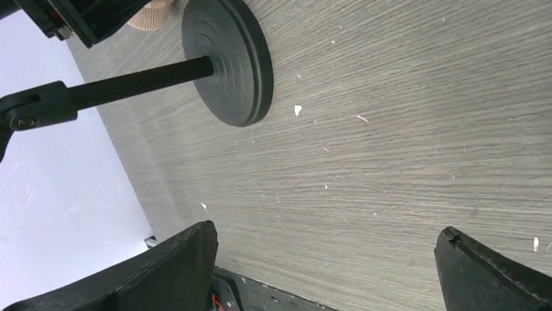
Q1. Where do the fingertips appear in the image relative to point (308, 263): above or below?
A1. In the image, the fingertips are above point (308, 263).

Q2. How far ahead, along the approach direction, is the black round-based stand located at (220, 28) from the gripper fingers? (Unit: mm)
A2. That'd be 201 mm.

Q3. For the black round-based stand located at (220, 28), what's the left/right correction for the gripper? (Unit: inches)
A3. Estimate: 3.2 in to the left.

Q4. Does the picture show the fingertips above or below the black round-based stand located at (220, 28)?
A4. The fingertips appear below the black round-based stand located at (220, 28) in the picture.

